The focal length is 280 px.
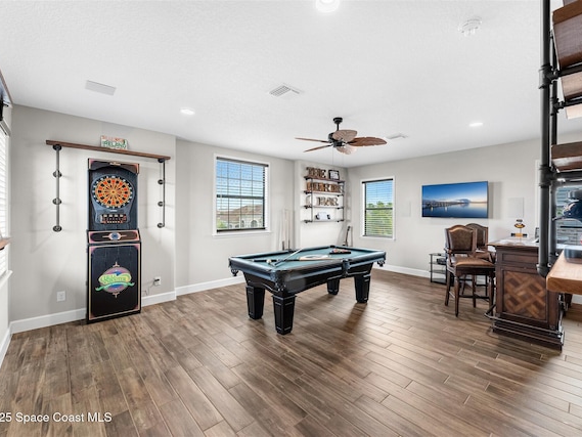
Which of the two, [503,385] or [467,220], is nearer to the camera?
[503,385]

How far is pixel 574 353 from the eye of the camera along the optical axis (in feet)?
8.85

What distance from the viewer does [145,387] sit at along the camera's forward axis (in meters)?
2.36

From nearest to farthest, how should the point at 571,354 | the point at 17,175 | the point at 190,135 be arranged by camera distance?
the point at 571,354, the point at 17,175, the point at 190,135

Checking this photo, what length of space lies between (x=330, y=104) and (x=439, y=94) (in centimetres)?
117

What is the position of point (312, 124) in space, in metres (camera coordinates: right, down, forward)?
(0.31, -1.33, 4.00)

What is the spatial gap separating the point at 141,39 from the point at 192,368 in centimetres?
275

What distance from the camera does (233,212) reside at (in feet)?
18.9

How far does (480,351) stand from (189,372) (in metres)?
2.79

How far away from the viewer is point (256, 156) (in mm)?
5993

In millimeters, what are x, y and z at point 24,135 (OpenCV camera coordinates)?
(-3201, -997, 3548)

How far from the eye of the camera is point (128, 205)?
412 cm

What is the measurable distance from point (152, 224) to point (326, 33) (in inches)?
145

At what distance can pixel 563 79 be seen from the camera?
973mm

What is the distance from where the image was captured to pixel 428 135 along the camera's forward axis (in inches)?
177

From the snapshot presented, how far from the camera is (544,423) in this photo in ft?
6.00

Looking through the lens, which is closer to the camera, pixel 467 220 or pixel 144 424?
pixel 144 424

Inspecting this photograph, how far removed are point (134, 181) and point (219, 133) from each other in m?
1.43

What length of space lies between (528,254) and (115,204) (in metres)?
5.15

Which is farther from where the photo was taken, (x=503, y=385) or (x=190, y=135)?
(x=190, y=135)

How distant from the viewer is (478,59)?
2.31 m

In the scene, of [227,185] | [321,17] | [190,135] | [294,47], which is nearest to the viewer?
[321,17]

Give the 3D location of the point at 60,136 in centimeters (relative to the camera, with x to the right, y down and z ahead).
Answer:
(-294, -105, 376)
